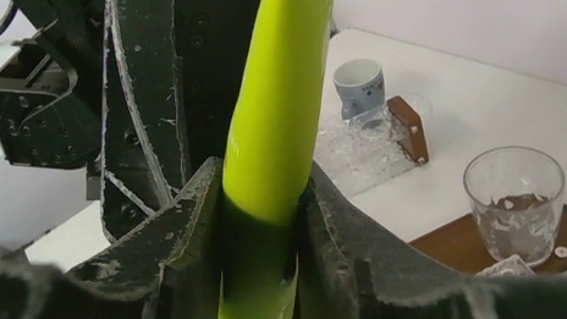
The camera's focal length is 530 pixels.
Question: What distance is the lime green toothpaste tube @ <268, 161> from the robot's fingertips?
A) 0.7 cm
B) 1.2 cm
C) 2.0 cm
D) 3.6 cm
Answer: D)

